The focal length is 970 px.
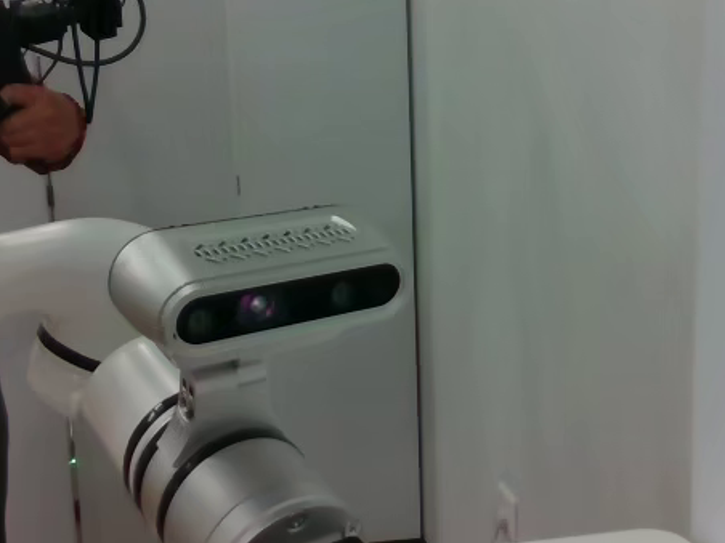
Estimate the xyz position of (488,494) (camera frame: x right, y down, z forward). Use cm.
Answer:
(25.1, 44.3, 194.0)

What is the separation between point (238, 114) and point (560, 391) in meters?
1.09

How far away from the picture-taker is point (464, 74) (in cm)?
191.1

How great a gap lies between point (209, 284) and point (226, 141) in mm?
2021

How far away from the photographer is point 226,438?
33.5cm

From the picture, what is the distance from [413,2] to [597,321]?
1.11m

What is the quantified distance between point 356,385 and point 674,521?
50.65 inches

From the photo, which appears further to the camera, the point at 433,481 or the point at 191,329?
the point at 433,481

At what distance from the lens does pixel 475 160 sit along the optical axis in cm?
188.1

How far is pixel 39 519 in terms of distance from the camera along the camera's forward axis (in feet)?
7.69

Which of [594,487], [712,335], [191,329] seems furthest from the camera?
[594,487]

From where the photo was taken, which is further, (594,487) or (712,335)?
(594,487)

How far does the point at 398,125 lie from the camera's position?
231.4cm

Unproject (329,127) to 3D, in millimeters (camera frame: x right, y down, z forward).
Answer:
(-78, -343, 2294)

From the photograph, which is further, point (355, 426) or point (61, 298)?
point (355, 426)

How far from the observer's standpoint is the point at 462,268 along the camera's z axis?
2.00 meters

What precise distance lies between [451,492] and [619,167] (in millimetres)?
1124

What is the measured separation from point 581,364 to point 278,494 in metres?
1.20

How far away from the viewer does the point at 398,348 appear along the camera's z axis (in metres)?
2.43

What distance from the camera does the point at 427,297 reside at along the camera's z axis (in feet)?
7.51

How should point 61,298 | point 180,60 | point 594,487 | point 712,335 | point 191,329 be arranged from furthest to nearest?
point 180,60 > point 594,487 > point 712,335 > point 61,298 > point 191,329

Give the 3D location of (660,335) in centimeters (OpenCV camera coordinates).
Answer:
(37.4, 8.1, 121.3)

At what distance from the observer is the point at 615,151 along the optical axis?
130.2 cm
